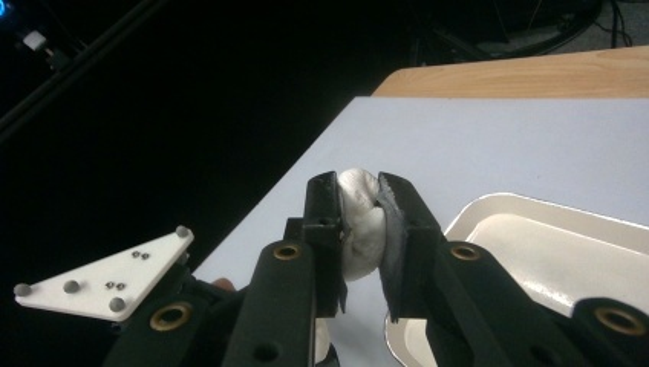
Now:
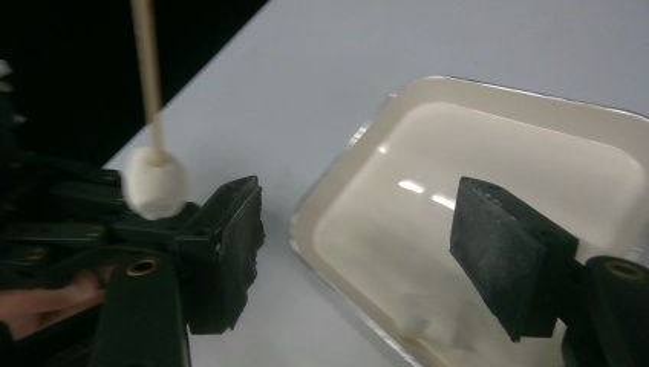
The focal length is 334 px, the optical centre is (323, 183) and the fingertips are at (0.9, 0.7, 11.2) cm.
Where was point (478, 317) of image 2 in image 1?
out of view
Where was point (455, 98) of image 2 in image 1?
[519, 211]
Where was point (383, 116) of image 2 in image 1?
[457, 227]
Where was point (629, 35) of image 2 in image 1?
out of view
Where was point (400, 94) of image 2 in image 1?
[470, 207]
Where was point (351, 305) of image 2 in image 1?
out of view
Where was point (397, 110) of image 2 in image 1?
[469, 219]
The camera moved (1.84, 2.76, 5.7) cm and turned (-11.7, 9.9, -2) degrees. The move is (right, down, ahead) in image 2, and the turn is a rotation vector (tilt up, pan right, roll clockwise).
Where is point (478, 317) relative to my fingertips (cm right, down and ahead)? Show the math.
Same point in image 1: out of view, so can't triangulate
Depth by eye ≈ 15.1 cm
Right of the camera = (x - centre x) * depth / focal length = (478 - 323) * 15.1 / 334 = 7.0 cm
Down from the camera = (y - centre y) * depth / focal length = (317 - 183) * 15.1 / 334 = 6.1 cm
Offset = (right, down, depth) - fingertips = (7.0, 6.1, 15.1) - (0.9, 0.7, 11.2) = (6.1, 5.4, 3.9) cm
Would closing now pinch that exact spot? no
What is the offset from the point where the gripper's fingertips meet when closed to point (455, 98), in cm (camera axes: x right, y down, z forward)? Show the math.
Same point in image 1: (519, 211)
Lens distortion: small
With the camera's turn undone = (519, 211) rotated by (11.7, -9.9, 2) degrees = (448, 148)
Shift in y = 148 - 98 = 50 px
Pixels from centre = 148 - 183 = -35 px
Depth = (focal length * move down - pixels from centre * move ahead) / shift = (334 * 2.76 - (-35) * 5.7) / 50 = (921.84 - (-199.5)) / 50 = 1121.34 / 50 = 22.4 cm
Right of the camera = (x - centre x) * depth / focal length = (455 - 323) * 22.4 / 334 = 8.9 cm
Down from the camera = (y - centre y) * depth / focal length = (98 - 183) * 22.4 / 334 = -5.7 cm
Offset = (right, down, depth) - fingertips = (8.9, -5.7, 22.4) - (0.9, 0.7, 11.2) = (8.0, -6.4, 11.2) cm
Would closing now pinch that exact spot? no
